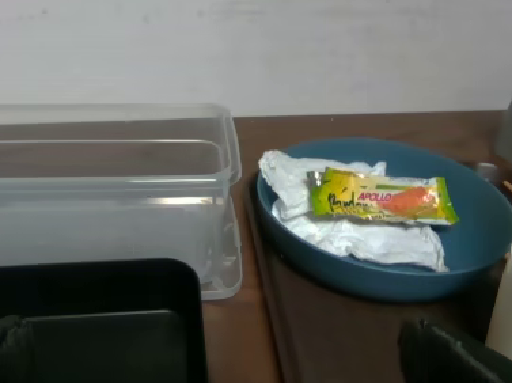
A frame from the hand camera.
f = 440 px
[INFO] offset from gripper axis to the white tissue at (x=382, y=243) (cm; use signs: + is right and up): +13.9, -13.5
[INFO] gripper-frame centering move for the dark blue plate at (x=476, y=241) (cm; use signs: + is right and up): +20.7, -12.2
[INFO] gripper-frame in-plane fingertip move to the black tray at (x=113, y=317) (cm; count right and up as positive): -7.1, -14.9
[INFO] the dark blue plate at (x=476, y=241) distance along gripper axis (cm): 22.2
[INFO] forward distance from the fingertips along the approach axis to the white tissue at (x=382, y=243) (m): 0.237
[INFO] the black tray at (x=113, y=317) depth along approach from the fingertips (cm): 16.5
